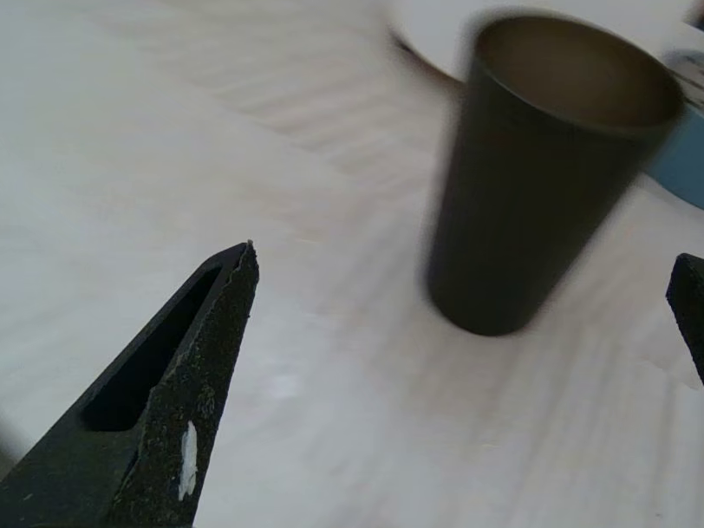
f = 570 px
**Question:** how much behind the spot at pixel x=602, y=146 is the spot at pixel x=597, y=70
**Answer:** 4.5 cm, approximately.

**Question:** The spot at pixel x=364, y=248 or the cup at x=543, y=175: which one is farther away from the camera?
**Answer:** It's the spot at pixel x=364, y=248.

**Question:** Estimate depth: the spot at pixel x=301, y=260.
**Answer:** About 27.5 cm.

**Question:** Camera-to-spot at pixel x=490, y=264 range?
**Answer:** Maybe 22.5 cm.

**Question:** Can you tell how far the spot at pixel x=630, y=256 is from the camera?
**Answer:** Maybe 30.5 cm.

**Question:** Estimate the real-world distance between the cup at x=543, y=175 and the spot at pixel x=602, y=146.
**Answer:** It's about 2.1 cm.

